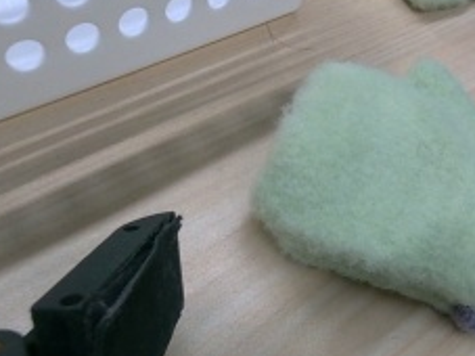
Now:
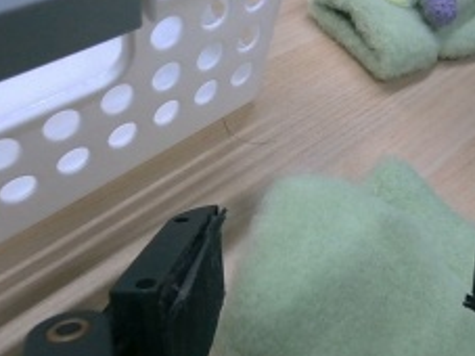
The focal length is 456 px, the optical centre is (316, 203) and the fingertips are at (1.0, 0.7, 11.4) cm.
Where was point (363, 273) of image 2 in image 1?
[398, 145]
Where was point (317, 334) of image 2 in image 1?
[354, 188]
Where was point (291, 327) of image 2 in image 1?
[330, 179]
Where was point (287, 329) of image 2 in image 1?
[326, 180]
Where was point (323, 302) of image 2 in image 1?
[360, 163]
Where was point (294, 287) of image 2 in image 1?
[335, 146]
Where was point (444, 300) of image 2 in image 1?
out of view
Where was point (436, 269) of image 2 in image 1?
[468, 150]
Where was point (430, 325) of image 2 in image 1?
[460, 195]
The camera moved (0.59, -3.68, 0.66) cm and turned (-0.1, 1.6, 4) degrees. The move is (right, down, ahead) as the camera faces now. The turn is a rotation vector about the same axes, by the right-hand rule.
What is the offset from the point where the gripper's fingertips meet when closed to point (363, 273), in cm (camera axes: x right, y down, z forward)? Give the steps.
Match in image 1: (398, 145)
Lens distortion: small
Corrected for the turn = (398, 145) rotated by (0.1, -1.6, -4) degrees = (381, 139)
Disparity in y = 139 - 273 = -134 px
Pixels from centre = 139 - 203 = -64 px
Depth = (focal length × move down - pixels from centre × move ahead) / disparity = (456 × (-3.68) - (-64) × 0.66) / (-134) = (-1678.08 - (-42.24)) / (-134) = -1635.84 / (-134) = 12.2 cm
Right of the camera = (x - centre x) × depth / focal length = (363 - 316) × 12.2 / 456 = 1.3 cm
Down from the camera = (y - centre y) × depth / focal length = (273 - 203) × 12.2 / 456 = 1.9 cm
From the fingertips = (right, down, depth) - fingertips = (1.3, 1.9, 12.2) - (1.0, 0.7, 11.4) = (0.3, 1.2, 0.8) cm
Between the fingers? maybe
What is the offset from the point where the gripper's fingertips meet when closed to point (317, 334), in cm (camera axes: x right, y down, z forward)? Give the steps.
Match in image 1: (354, 188)
Lens distortion: small
Corrected for the turn = (354, 188) rotated by (0.1, -1.6, -4) degrees = (340, 185)
Disparity in y = 185 - 334 = -149 px
Pixels from centre = 185 - 203 = -18 px
Depth = (focal length × move down - pixels from centre × move ahead) / disparity = (456 × (-3.68) - (-18) × 0.66) / (-149) = (-1678.08 - (-11.88)) / (-149) = -1666.2 / (-149) = 11.2 cm
Right of the camera = (x - centre x) × depth / focal length = (317 - 316) × 11.2 / 456 = 0.0 cm
Down from the camera = (y - centre y) × depth / focal length = (334 - 203) × 11.2 / 456 = 3.2 cm
From the fingertips = (right, down, depth) - fingertips = (0.0, 3.2, 11.2) - (1.0, 0.7, 11.4) = (-1.0, 2.5, -0.2) cm
Between the fingers? no
